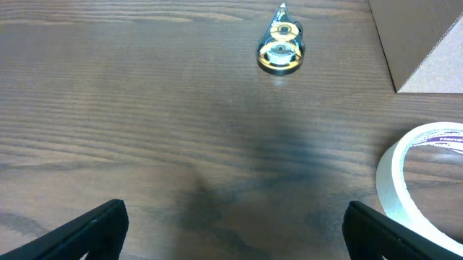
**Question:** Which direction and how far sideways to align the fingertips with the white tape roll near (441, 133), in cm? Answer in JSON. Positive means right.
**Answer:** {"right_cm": 15.0}

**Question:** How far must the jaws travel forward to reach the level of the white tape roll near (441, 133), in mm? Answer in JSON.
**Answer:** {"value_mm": 78}

